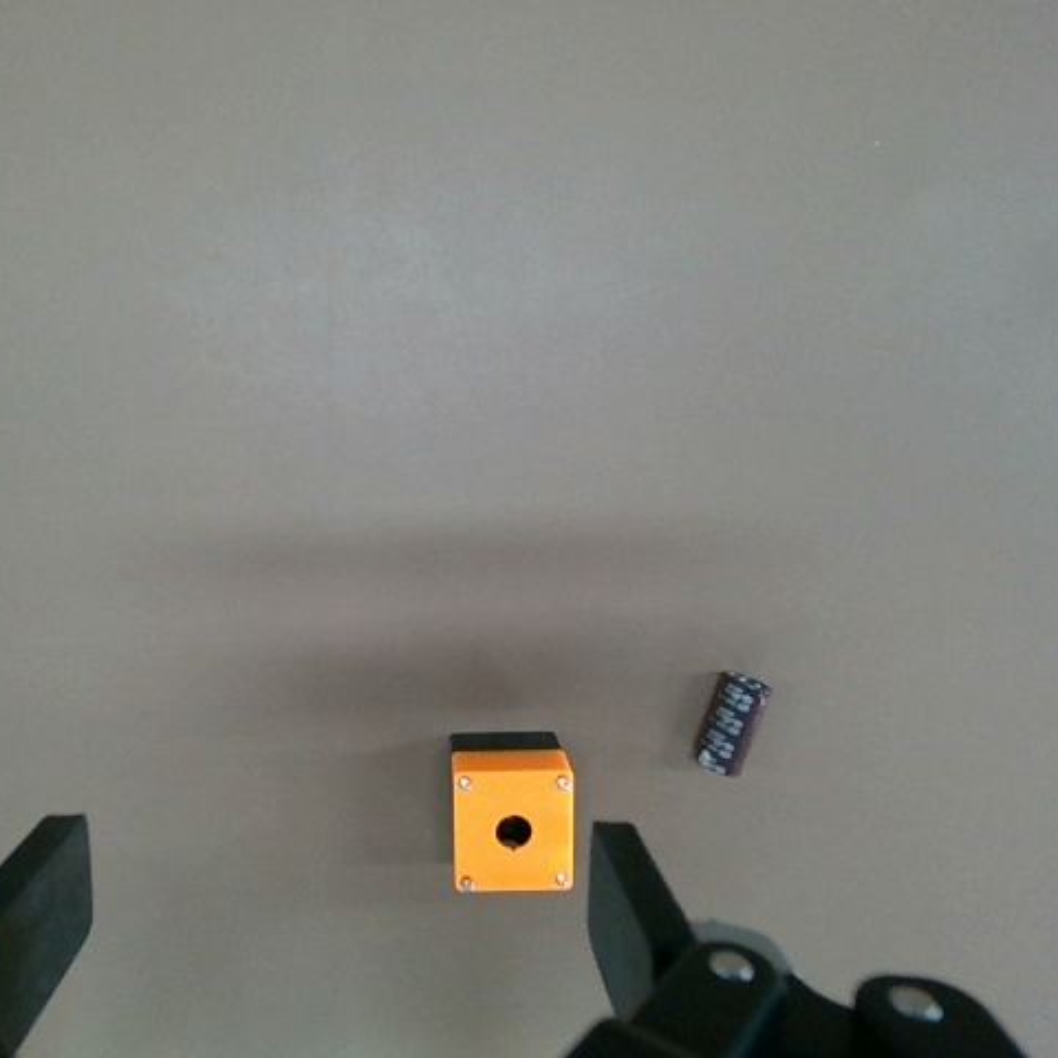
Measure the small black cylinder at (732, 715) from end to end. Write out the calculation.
Real size ≈ 6.7 cm
Opposite edges: (712, 772), (747, 675)
Size in the image = sqrt((747 - 712)^2 + (772 - 675)^2) = 103 px
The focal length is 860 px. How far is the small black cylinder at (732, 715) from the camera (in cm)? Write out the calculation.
Distance from the camera = focal length * real size / size in the image = 860 * 6.7 / 103 = 55.9 cm
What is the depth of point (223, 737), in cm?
57.2
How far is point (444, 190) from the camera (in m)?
0.515
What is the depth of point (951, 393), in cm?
52.9
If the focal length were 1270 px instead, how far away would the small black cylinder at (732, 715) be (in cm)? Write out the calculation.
Distance from the camera = focal length * real size / size in the image = 1270 * 6.7 / 103 = 82.6 cm
